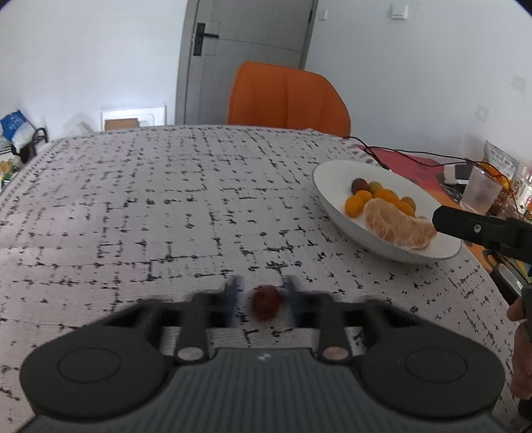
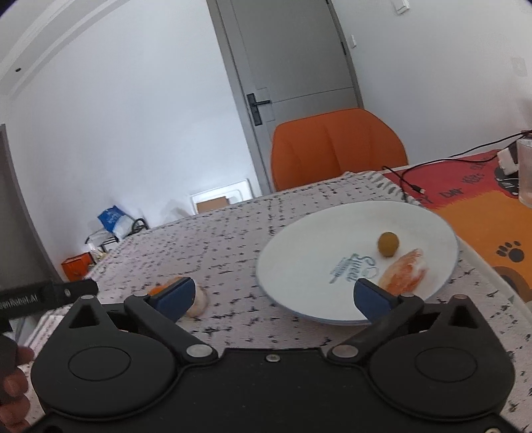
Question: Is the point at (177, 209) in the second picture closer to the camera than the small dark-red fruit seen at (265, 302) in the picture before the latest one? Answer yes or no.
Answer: No

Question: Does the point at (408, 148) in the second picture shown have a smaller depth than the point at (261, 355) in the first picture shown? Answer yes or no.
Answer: No

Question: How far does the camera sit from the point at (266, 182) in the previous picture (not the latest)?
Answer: 0.320 metres

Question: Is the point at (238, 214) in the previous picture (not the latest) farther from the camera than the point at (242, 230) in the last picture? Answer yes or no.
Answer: No

